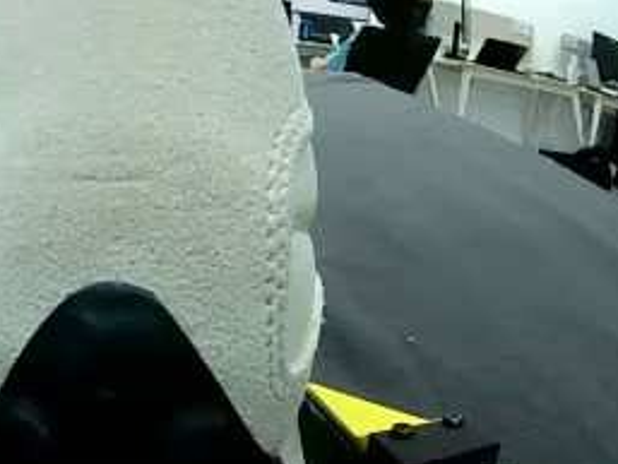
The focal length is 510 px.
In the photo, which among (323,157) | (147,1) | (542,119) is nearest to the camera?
(147,1)

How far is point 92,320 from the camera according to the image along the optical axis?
64 millimetres

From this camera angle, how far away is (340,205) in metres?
0.308

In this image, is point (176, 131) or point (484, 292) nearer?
point (176, 131)

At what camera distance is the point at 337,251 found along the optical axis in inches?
9.78

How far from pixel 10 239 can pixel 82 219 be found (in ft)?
0.037

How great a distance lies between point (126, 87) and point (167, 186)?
1.5cm

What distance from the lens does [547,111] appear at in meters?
3.774

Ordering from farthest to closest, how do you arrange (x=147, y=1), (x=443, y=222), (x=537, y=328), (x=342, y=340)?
(x=443, y=222) → (x=537, y=328) → (x=342, y=340) → (x=147, y=1)

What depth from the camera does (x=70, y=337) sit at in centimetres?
6.3

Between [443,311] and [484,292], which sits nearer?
[443,311]

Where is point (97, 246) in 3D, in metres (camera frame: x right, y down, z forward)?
(-0.029, 0.002, 0.066)

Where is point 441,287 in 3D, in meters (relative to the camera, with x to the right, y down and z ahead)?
(0.063, 0.025, 0.232)

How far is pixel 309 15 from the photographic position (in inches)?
116.44

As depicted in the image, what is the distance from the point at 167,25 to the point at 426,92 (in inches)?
133.68

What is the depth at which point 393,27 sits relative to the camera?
2014mm

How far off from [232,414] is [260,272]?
0.073 feet

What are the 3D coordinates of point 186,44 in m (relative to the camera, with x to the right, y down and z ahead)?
(-0.017, -0.027, 0.068)

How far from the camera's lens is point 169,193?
0.069 m

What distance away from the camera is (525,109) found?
370.3 centimetres

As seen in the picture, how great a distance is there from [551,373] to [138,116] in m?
0.181

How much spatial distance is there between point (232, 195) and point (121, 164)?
1.6 cm

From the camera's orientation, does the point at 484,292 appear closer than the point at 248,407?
No
